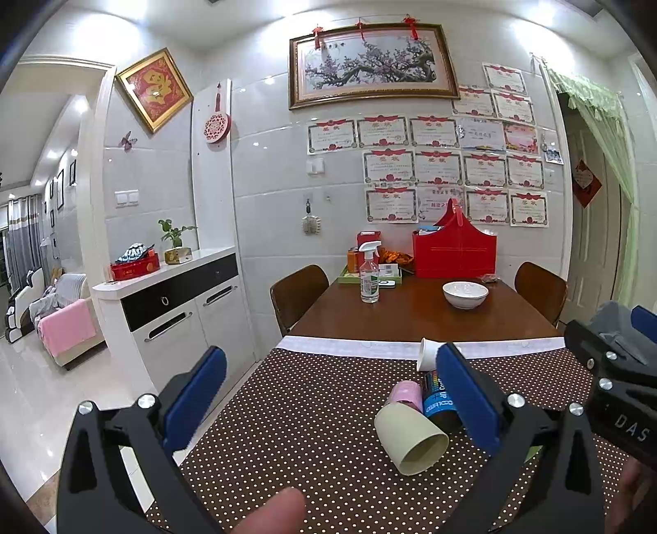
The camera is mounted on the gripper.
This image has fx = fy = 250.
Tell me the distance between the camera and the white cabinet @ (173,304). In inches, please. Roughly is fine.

Approximately 41 inches

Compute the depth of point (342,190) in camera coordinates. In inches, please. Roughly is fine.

Approximately 52 inches

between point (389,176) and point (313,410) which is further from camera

Point (389,176)

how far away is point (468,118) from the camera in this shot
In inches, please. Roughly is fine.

Approximately 40 inches

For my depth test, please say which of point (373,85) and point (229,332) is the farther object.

Point (229,332)

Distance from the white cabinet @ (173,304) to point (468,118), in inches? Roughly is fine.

Approximately 71 inches

